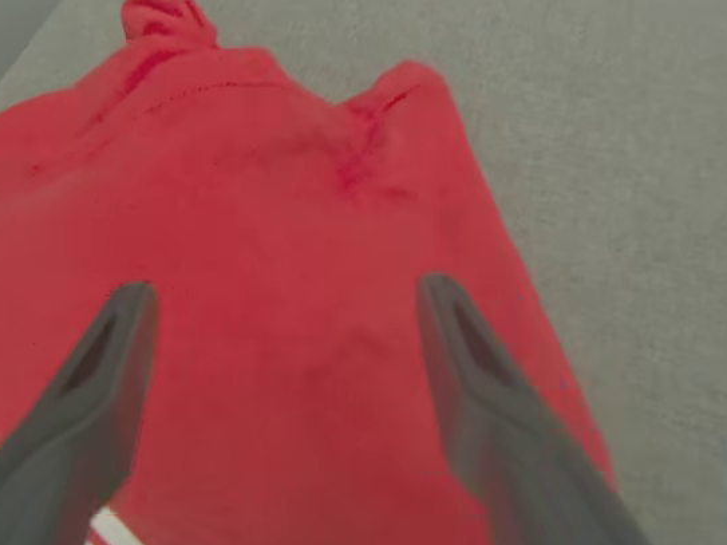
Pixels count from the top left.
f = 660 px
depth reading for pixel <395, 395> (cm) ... 19.9
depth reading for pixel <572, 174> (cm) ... 28.3
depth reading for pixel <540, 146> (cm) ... 29.0
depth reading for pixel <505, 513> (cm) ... 7.5
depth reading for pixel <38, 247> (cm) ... 22.5
